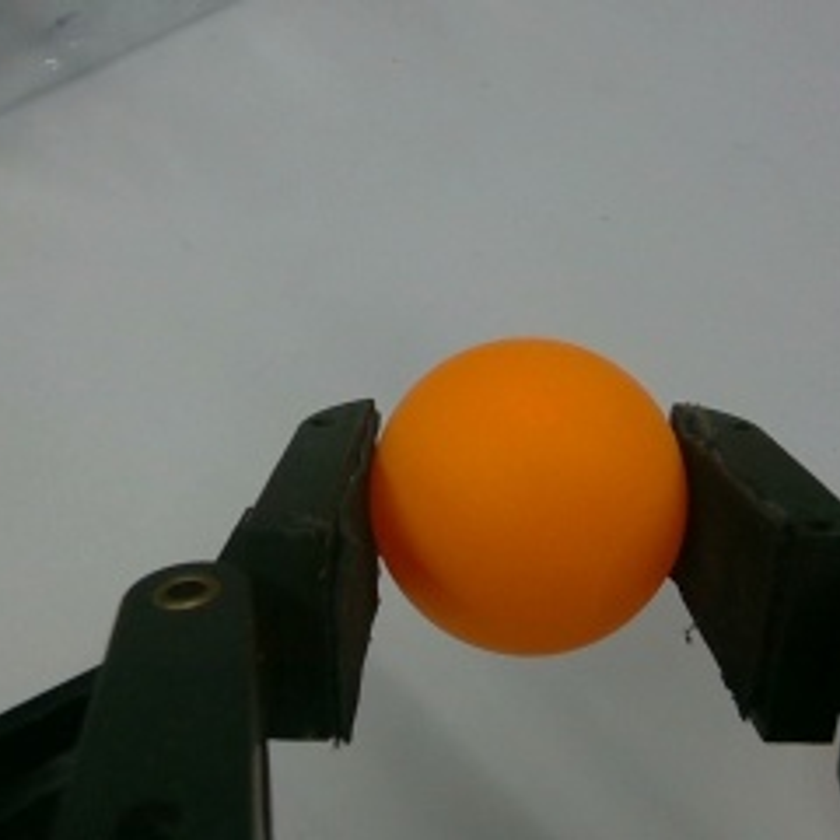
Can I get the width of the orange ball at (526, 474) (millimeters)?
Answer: 35 mm
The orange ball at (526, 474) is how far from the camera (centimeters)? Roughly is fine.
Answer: 8 cm
